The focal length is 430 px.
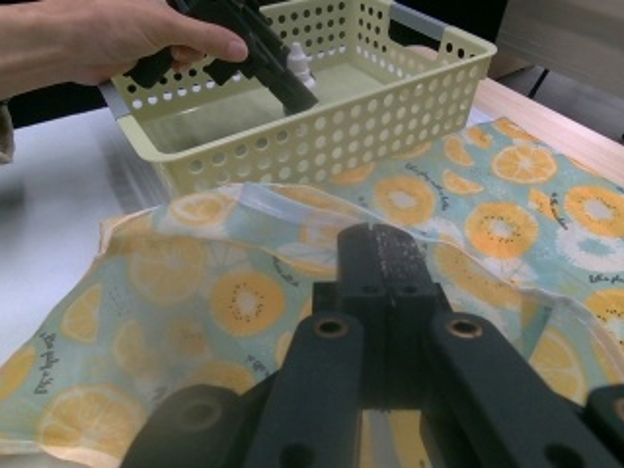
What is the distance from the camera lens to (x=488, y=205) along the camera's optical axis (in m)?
0.306

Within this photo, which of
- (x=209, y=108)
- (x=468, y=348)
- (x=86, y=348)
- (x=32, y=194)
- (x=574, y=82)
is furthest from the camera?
(x=574, y=82)

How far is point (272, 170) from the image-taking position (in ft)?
0.972

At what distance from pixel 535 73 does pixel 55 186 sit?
2111 mm

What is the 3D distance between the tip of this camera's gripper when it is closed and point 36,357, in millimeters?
201

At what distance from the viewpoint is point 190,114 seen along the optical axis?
43.9 centimetres

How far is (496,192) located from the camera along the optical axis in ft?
1.023

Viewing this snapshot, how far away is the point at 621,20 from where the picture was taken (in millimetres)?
1172

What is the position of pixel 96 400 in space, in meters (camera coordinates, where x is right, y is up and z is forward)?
(-0.109, -0.085, 0.220)

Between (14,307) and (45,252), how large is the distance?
1.87 inches

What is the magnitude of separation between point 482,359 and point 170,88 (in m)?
0.429

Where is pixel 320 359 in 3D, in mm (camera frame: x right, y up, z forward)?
(1, -19, 63)

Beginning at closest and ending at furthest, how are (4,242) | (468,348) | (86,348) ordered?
(468,348), (86,348), (4,242)

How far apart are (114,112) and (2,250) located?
0.453 feet

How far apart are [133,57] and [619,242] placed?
1.161 feet

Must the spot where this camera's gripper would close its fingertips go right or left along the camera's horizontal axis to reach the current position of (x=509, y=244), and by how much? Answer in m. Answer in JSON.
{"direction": "right", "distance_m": 0.121}

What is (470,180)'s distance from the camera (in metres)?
0.325

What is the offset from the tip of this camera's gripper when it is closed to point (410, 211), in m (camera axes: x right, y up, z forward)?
(0.059, 0.023, 0.202)

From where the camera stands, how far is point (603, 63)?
125.9cm

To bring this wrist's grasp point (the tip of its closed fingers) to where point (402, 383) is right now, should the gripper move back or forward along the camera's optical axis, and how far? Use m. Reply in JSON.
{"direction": "back", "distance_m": 0.030}

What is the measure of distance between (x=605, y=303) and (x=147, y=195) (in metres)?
0.338

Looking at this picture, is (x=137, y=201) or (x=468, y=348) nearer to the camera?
(x=468, y=348)

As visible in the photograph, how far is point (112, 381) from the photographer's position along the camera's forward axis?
222 mm

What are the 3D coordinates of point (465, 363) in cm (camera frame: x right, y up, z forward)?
(2.3, -1.9, 6.1)

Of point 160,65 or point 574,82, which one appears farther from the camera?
point 574,82

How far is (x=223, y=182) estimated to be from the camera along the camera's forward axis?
281 millimetres

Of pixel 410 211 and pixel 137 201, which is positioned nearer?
pixel 410 211
